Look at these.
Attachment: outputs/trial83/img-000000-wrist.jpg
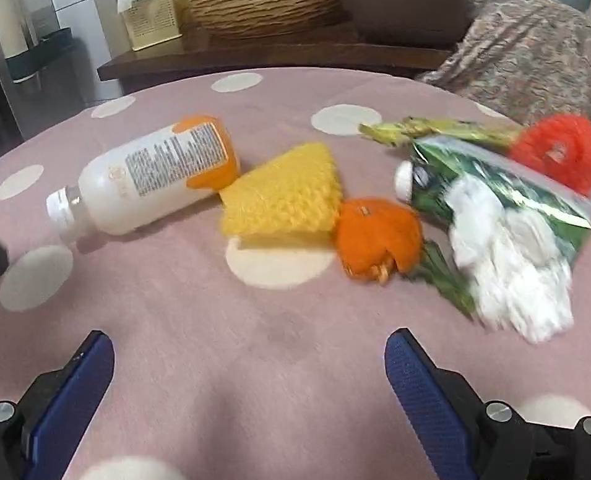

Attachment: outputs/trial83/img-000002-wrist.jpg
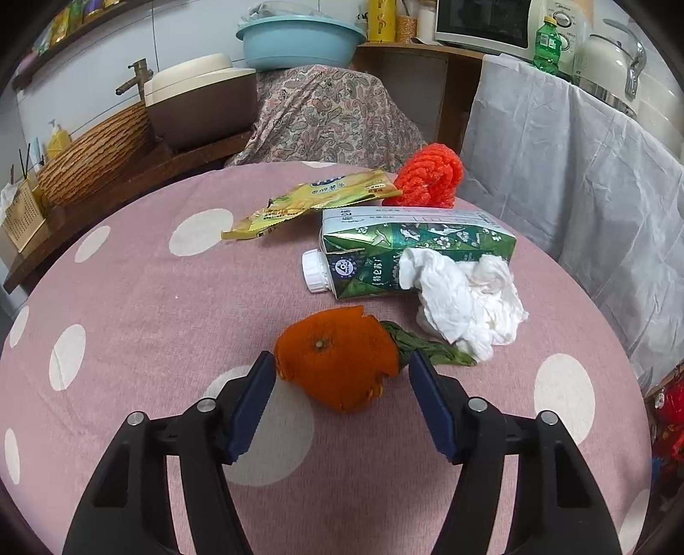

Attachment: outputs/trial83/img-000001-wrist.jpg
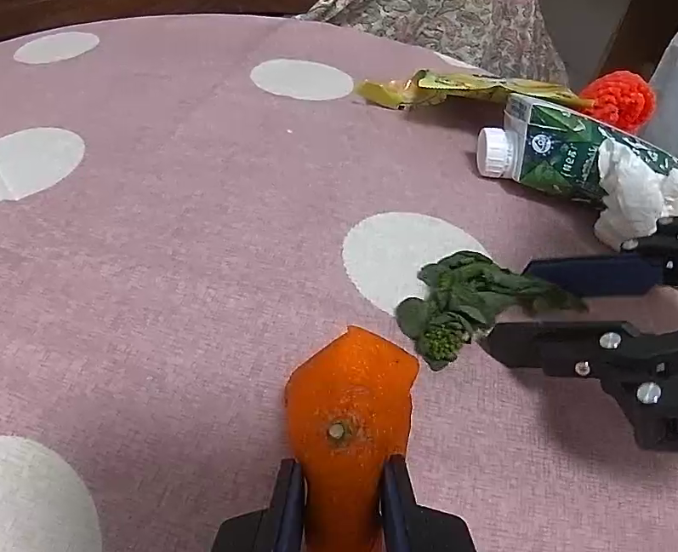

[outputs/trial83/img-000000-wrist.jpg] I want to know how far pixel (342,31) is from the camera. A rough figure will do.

26 inches

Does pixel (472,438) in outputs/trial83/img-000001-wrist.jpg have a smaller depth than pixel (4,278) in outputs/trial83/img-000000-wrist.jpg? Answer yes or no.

yes

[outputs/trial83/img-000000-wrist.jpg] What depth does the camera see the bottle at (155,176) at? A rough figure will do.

9 inches

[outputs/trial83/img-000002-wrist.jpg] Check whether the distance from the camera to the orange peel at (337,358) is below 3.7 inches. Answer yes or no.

no

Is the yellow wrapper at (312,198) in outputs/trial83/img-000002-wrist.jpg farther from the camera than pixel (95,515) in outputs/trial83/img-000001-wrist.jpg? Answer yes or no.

yes

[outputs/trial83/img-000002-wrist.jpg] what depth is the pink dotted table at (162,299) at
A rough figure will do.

7 inches

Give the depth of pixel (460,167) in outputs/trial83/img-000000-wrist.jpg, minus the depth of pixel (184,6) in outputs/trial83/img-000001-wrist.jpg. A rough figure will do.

-13 inches

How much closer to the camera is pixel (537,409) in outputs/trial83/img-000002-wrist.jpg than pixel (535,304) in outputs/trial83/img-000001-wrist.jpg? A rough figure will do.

4 inches

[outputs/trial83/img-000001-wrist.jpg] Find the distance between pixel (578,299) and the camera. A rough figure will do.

8 inches

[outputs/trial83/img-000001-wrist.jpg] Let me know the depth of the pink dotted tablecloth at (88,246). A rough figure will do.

7 inches

